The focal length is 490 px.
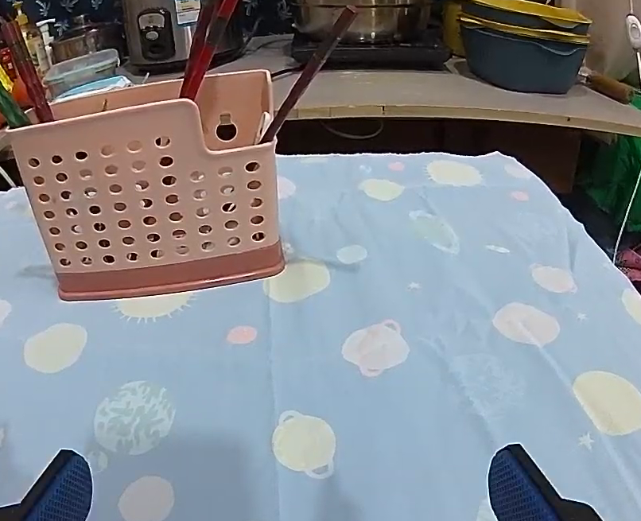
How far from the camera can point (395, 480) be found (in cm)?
22.7

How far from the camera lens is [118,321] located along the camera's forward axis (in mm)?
326

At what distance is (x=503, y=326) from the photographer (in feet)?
1.04

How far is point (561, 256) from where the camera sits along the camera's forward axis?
39.0 centimetres

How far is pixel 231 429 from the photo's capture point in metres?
0.25

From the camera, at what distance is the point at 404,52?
0.80m

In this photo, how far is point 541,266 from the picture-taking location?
1.235 ft

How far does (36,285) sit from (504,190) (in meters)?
0.46

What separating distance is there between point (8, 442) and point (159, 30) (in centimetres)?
81.9

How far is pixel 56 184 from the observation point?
305 millimetres

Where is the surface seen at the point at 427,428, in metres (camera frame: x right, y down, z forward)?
(0.059, 0.090, 0.252)

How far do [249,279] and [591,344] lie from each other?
0.25 metres

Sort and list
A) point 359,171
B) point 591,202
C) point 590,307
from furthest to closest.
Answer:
point 591,202 → point 359,171 → point 590,307

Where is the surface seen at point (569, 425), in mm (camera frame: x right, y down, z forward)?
(145, 91, 248)

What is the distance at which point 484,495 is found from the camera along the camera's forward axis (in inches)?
8.54

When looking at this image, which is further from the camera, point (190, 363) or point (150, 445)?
point (190, 363)

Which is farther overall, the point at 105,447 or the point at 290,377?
the point at 290,377

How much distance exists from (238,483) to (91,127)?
0.763 ft

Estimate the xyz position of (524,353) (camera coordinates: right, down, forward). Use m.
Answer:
(0.133, 0.057, 0.297)

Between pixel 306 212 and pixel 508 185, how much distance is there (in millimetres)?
226

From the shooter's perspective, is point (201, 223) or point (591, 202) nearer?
point (201, 223)

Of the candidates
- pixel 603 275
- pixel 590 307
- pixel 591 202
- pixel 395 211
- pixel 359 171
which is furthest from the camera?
pixel 591 202

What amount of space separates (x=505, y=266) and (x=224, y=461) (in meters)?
0.26
